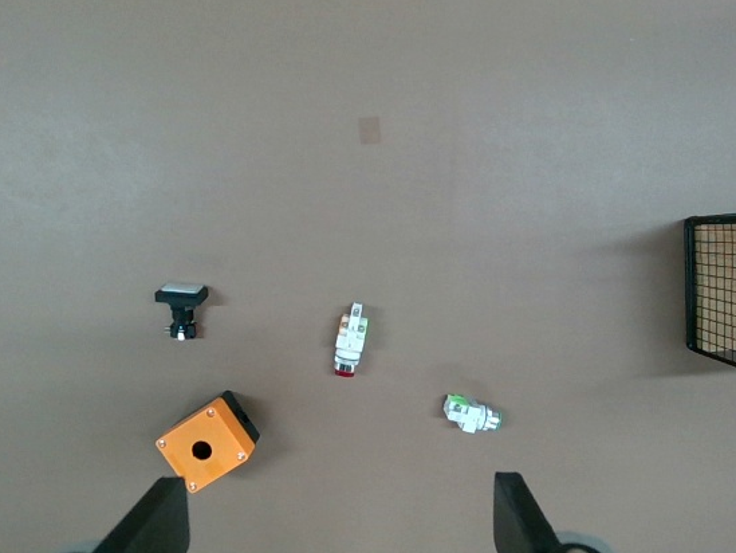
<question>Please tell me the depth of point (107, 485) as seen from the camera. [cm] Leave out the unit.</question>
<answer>63.0</answer>
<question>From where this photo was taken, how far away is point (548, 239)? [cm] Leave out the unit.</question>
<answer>60.0</answer>
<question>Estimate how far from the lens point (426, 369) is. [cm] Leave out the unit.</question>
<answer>61.4</answer>
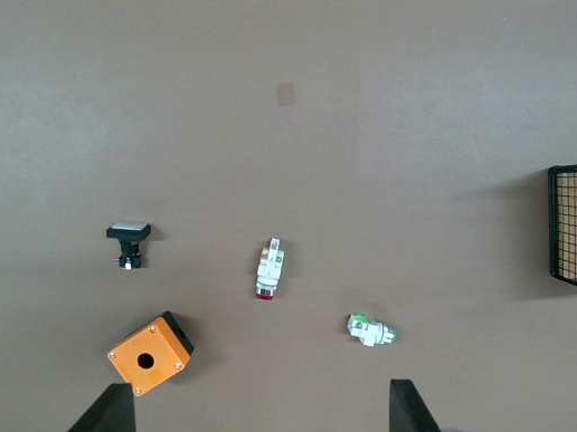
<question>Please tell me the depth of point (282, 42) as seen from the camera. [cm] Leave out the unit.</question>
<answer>58.5</answer>
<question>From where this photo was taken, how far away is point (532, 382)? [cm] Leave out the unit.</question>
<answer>62.6</answer>
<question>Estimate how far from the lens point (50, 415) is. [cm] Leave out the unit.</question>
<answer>63.0</answer>
